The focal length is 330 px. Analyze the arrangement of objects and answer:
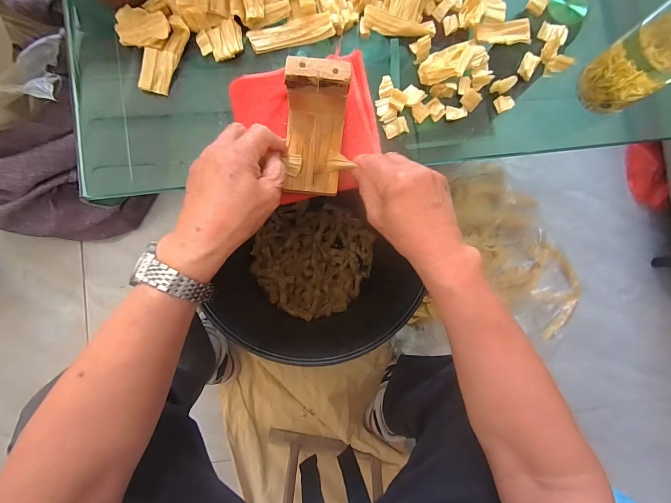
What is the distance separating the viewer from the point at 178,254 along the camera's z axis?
0.848 feet

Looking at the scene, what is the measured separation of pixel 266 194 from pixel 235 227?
4.1 centimetres

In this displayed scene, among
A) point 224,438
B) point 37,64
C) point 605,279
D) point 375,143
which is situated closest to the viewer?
point 375,143

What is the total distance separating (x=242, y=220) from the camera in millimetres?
277

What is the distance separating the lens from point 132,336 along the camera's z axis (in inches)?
9.53

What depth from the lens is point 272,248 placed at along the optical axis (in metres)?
0.761

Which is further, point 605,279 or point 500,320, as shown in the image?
point 605,279

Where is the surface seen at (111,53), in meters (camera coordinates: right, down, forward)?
(-0.288, -0.254, 0.427)

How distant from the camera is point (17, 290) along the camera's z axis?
0.726m

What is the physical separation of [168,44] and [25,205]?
1.600 feet

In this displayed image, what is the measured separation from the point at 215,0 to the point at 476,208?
62.4 centimetres

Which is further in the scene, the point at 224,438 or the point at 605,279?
the point at 605,279

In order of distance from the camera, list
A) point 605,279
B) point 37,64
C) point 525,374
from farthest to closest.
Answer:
point 605,279 → point 37,64 → point 525,374

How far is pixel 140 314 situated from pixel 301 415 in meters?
0.607

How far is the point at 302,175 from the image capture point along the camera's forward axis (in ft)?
1.172

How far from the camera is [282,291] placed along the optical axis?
2.448ft

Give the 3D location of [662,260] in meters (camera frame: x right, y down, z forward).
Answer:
(0.854, 0.026, 0.860)

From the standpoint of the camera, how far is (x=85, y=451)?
0.739 ft

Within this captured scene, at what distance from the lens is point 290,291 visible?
761 mm

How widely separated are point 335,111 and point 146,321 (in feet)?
0.899

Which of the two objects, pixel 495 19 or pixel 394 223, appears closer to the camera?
pixel 394 223

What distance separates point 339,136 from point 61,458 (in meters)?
0.359

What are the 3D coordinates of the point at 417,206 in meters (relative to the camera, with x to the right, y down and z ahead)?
(0.073, -0.040, 0.294)
